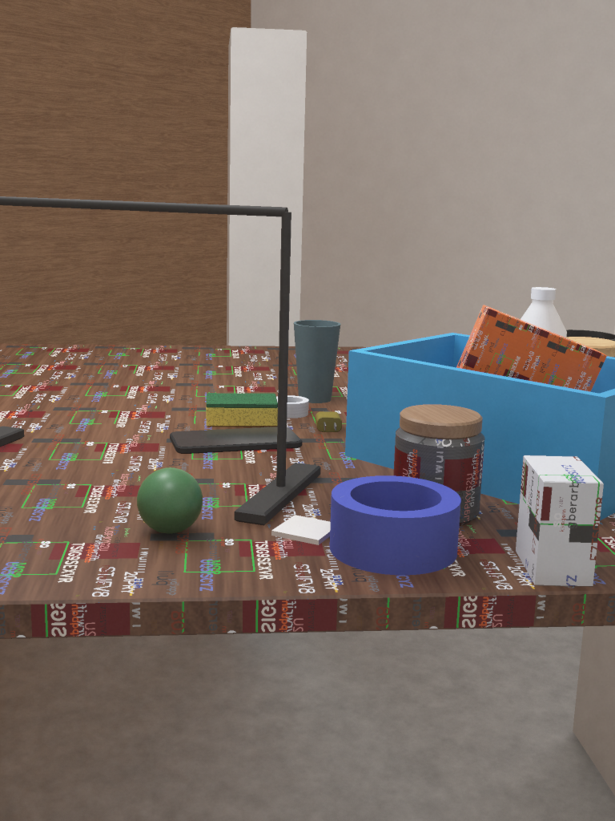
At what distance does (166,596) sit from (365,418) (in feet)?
1.315

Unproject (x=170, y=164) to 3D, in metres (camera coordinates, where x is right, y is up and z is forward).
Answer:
(-0.621, 1.110, 4.298)

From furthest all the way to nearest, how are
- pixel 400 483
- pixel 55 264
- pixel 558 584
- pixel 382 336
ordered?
pixel 382 336
pixel 55 264
pixel 400 483
pixel 558 584

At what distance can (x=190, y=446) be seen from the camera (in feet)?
3.483

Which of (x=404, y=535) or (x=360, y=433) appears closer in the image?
(x=404, y=535)

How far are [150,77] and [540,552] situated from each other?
3.833m

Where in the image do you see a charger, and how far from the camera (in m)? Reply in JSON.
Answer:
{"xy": [328, 422], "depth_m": 1.166}

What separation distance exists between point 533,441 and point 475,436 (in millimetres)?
84

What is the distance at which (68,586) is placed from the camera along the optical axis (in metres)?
0.715

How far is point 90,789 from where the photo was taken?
1.792m

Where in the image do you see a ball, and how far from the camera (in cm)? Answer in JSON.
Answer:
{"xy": [170, 500], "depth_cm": 79.6}

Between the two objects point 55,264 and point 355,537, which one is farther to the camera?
point 55,264

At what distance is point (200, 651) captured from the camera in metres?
2.321

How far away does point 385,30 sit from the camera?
4060 mm

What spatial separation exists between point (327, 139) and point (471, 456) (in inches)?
147.01

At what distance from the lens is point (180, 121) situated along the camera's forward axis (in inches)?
169.33

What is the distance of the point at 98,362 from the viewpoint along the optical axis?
1.555 meters

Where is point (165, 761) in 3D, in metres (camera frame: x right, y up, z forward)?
(-0.282, -0.694, 1.883)

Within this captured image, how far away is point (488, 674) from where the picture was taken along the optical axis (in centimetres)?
224.8
